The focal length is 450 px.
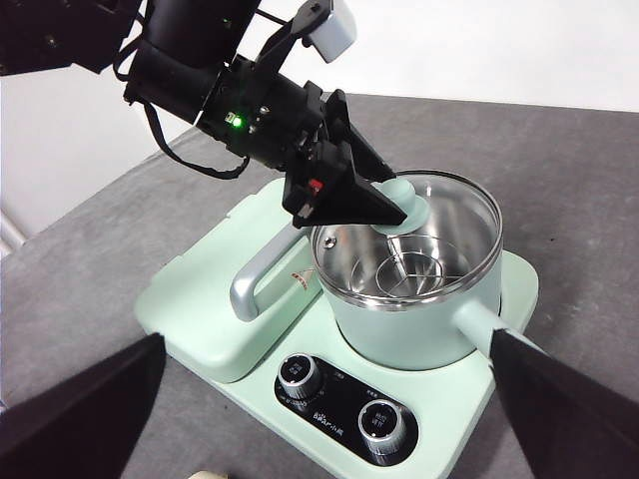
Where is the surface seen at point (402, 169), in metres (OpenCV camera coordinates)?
(0.116, -0.106, 0.690)

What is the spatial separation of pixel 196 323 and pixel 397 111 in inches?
22.35

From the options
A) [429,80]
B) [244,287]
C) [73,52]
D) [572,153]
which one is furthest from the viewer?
[429,80]

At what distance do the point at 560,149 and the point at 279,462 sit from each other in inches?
21.14

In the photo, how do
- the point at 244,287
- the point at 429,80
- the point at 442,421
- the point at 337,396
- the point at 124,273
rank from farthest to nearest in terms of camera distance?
1. the point at 429,80
2. the point at 124,273
3. the point at 244,287
4. the point at 337,396
5. the point at 442,421

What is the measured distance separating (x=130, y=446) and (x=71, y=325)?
591 millimetres

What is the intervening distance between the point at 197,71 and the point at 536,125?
569mm

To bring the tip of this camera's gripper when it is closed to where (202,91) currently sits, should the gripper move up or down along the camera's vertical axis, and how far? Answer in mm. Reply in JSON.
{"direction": "up", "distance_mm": 122}

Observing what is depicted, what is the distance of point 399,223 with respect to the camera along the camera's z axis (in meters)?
0.348

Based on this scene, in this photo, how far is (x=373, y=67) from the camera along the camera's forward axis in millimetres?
867

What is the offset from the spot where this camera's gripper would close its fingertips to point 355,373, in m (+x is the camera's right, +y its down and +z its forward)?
(0.023, 0.087, 0.262)

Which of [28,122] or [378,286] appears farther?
[28,122]

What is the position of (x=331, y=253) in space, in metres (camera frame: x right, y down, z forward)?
(0.004, 0.014, 0.398)

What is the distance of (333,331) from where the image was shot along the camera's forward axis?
1.390 feet

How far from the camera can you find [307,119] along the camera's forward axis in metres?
0.299

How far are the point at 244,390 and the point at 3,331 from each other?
45.1cm

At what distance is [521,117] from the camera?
710 millimetres

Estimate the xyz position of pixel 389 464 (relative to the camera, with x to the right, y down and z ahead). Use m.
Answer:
(0.045, 0.162, 0.324)

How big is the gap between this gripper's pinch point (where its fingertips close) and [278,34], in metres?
0.227

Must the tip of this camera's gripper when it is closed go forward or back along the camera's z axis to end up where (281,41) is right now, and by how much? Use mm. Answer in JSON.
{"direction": "forward", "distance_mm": 147}

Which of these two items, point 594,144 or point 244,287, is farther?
point 594,144

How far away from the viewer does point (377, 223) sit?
344 mm

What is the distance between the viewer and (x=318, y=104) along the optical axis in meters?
0.312

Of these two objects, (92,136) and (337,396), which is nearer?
(337,396)

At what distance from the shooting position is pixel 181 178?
0.851m

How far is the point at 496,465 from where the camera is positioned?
0.358m

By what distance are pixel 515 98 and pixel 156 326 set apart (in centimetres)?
64.5
